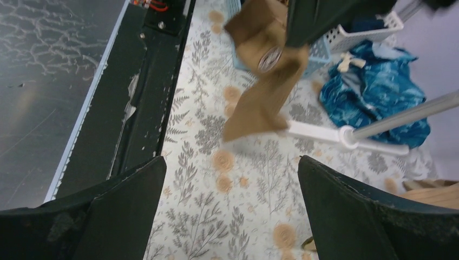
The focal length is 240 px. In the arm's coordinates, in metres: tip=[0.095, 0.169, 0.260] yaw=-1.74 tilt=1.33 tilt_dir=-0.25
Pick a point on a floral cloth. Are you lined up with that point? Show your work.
Floral cloth: at (231, 216)
Going straight down, the gripper lands at: (179, 209)
Offset right in the image ≈ 0.088 m
Offset up in the image ≈ -0.007 m
Image right, in the arm's axes = (cos(yaw), sin(yaw)) = (cos(-1.74), sin(-1.74)) = (-0.168, -0.986)
Image up, in the arm's axes = (-sin(yaw), cos(yaw)) = (0.986, -0.168)
Move = offset right × image right + offset up × image up = 0.088 × (-0.168, -0.986) + (-0.007) × (0.986, -0.168) = (-0.022, -0.086) m
Goal = tip + move = (0.095, 0.169) + (-0.022, -0.086) = (0.073, 0.083) m
Distance to move = √((-0.022)² + (-0.086)²) = 0.089 m
Lined up (within 0.02 m)? 0.089 ≥ 0.02, so no
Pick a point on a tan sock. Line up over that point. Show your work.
Tan sock: at (276, 62)
Going straight down, the gripper lands at: (179, 209)
Offset right in the image ≈ 0.047 m
Offset up in the image ≈ 0.102 m
Image right, in the arm's axes = (cos(yaw), sin(yaw)) = (cos(-1.74), sin(-1.74)) = (-0.168, -0.986)
Image up, in the arm's axes = (-sin(yaw), cos(yaw)) = (0.986, -0.168)
Move = offset right × image right + offset up × image up = 0.047 × (-0.168, -0.986) + 0.102 × (0.986, -0.168) = (0.093, -0.063) m
Goal = tip + move = (0.095, 0.169) + (0.093, -0.063) = (0.188, 0.106) m
Distance to move = √(0.093² + (-0.063)²) = 0.112 m
Lined up to begin with (within 0.02 m)? 0.112 ≥ 0.02, so no
